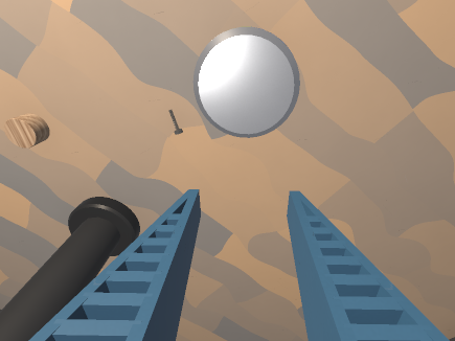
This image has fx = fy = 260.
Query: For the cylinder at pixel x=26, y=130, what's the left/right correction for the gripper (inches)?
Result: left: 9
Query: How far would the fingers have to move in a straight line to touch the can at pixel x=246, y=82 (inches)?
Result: 3
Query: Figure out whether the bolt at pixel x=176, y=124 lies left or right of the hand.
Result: left
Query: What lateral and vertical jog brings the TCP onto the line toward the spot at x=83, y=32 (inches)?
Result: left: 6, then up: 2
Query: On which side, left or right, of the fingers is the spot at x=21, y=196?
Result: left
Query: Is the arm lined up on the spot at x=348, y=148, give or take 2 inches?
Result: No.
